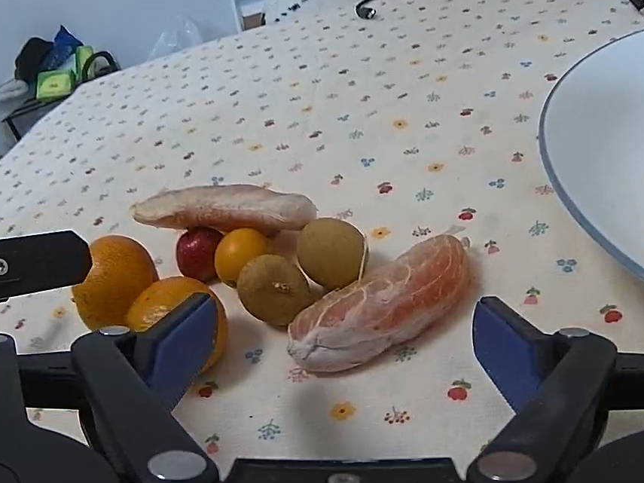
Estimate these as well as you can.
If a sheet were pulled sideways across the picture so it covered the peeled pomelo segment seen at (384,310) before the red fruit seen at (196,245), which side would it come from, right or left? Right
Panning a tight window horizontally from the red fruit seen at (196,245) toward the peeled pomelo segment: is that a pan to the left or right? Right
